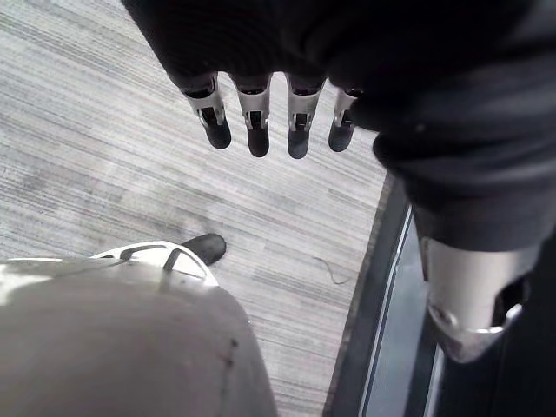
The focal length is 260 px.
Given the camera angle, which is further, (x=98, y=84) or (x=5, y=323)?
(x=98, y=84)

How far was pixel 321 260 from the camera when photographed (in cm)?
66.6

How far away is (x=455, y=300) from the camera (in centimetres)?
8.5

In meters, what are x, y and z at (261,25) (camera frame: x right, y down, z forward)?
(-0.007, -0.051, 0.070)

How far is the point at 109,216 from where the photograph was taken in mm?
545

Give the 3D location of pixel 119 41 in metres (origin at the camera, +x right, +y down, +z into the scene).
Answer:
(-0.364, -0.382, 0.577)

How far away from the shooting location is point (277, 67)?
3.62 inches

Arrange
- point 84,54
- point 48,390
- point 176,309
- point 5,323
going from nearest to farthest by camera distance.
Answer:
1. point 48,390
2. point 5,323
3. point 176,309
4. point 84,54

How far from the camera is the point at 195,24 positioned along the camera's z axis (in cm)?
7.2

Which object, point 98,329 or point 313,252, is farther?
point 313,252

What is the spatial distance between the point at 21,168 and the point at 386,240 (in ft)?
2.582

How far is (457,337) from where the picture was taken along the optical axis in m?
0.092

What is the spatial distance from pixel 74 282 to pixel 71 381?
0.081m

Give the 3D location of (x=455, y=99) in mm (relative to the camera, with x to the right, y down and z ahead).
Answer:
(33, -22, 51)

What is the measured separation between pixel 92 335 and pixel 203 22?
0.443 ft

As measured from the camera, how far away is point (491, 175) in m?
0.059

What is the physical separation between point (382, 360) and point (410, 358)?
0.066 m

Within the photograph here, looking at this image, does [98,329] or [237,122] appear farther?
[237,122]

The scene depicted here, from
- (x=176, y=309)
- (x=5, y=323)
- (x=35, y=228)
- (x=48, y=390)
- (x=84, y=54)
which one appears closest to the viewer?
(x=48, y=390)

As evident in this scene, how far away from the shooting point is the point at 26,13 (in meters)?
0.529

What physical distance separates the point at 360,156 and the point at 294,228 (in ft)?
0.907

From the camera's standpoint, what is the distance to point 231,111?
640 millimetres

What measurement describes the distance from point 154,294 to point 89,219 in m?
0.479
